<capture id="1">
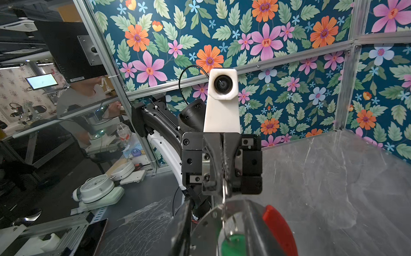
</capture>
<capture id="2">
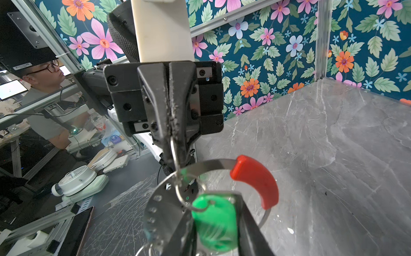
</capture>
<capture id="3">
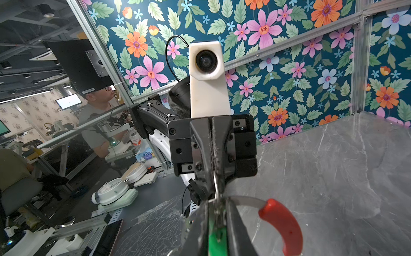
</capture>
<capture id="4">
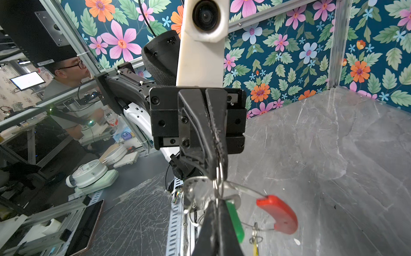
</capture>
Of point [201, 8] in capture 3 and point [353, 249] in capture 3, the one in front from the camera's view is point [353, 249] in capture 3.
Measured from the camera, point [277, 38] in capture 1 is 23.4 inches away.
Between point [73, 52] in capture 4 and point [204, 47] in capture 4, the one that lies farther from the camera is point [73, 52] in capture 4.
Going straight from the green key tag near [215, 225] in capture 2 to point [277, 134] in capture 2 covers 20.8 inches.
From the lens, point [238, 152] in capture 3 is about 6.9 inches away.
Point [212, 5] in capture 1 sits 21.5 inches from the camera.
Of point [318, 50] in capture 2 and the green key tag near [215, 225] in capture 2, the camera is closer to the green key tag near [215, 225] in capture 2.
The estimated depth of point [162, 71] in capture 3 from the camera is 25.8 inches.
